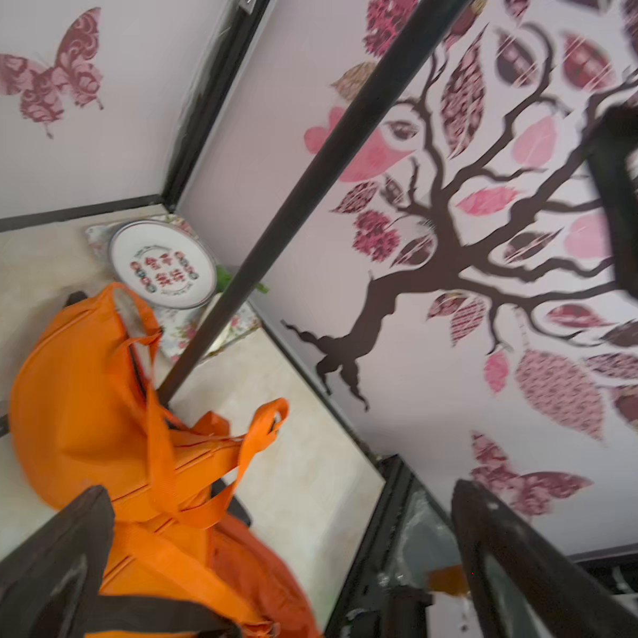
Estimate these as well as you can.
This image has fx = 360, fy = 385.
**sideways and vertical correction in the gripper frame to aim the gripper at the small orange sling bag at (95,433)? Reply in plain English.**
You'd move 0.201 m to the left and 0.206 m down.

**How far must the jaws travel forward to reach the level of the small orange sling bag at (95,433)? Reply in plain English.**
0.230 m ahead.

